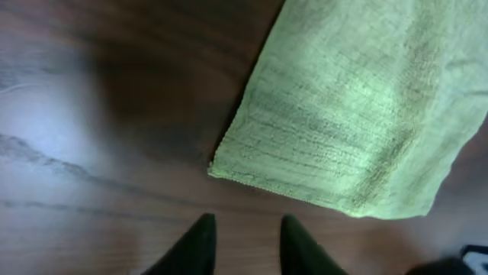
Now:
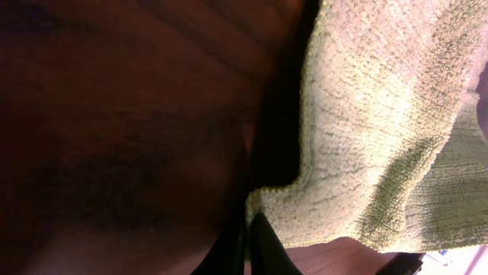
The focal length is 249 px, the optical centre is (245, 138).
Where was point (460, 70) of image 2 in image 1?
[429, 72]
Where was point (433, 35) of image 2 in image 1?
[404, 46]
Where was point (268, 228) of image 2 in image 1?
on the gripper
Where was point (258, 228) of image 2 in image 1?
on the gripper
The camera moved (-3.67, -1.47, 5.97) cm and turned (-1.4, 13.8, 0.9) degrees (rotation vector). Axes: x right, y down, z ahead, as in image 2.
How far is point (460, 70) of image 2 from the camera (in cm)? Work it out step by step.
In image 1: (429, 72)
Lens distortion: small
Corrected for the turn = (429, 72) rotated by (1.4, -13.8, -0.9) degrees = (349, 72)
Disparity in x = 349 - 460 = -111 px
Pixels from centre = 349 - 245 = 104 px
Depth = (focal length · move right - pixels from centre · move ahead) / disparity = (249 · (-3.67) - 104 · 5.97) / (-111) = (-913.83 - 620.88) / (-111) = -1534.71 / (-111) = 13.8 cm
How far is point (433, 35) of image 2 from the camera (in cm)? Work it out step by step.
In image 1: (404, 46)
Lens distortion: small
Corrected for the turn = (404, 46) rotated by (1.4, -13.8, -0.9) degrees = (329, 48)
Disparity in x = 329 - 433 = -104 px
Pixels from centre = 329 - 245 = 84 px
Depth = (focal length · move right - pixels from centre · move ahead) / disparity = (249 · (-3.67) - 84 · 5.97) / (-104) = (-913.83 - 501.48) / (-104) = -1415.31 / (-104) = 13.6 cm
